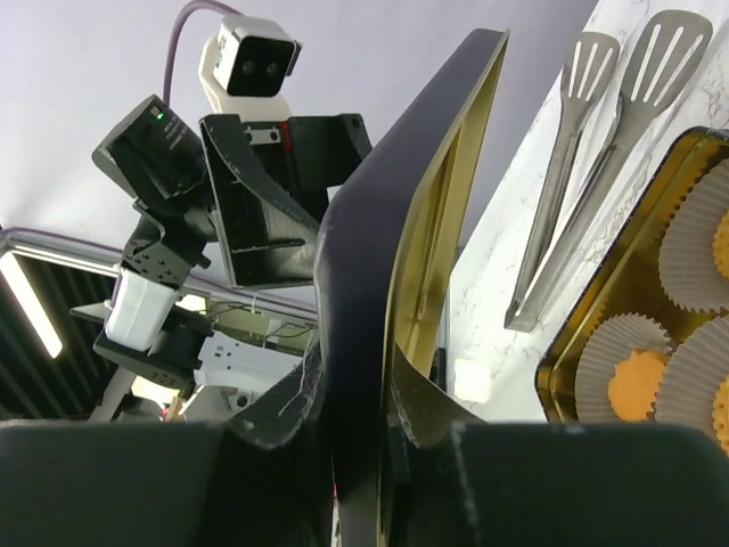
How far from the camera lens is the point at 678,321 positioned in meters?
0.220

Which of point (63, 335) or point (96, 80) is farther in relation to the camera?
point (63, 335)

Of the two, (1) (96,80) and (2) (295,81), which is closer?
(2) (295,81)

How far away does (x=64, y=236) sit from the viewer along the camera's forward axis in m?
0.931

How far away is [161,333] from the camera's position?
57.0 centimetres

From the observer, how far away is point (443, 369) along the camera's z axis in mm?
659

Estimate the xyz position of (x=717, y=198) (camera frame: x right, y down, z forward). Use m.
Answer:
(0.173, -0.037, 0.215)

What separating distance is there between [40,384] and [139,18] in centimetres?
382.7

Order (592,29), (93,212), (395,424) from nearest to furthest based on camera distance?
(395,424)
(592,29)
(93,212)

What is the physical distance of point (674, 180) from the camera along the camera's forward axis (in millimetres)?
220

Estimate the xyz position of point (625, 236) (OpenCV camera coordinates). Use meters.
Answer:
(0.142, -0.021, 0.237)

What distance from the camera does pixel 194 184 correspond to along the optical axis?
1.088ft

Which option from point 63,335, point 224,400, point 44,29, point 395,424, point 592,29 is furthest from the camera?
point 63,335

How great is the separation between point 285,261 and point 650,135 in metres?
0.273

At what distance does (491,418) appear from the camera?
0.466 meters

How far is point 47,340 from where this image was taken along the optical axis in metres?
3.398

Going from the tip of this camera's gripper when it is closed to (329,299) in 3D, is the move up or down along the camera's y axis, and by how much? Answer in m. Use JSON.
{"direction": "up", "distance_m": 0.017}

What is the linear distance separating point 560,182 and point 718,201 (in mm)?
195

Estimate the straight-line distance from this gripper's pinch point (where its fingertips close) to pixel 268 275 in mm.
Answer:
126

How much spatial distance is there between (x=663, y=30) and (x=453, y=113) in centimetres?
26.8

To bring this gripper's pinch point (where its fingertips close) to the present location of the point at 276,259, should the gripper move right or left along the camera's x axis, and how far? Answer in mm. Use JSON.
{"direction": "left", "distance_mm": 48}

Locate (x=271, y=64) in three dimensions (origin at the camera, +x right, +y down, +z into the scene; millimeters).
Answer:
(-58, -134, 281)

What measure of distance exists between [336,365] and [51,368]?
4.310 m

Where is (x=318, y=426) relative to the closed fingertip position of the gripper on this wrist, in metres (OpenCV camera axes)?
(-0.005, 0.003, -0.078)

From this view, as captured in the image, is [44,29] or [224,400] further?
[224,400]

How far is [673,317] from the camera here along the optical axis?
0.735ft

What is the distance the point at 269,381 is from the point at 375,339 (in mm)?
544
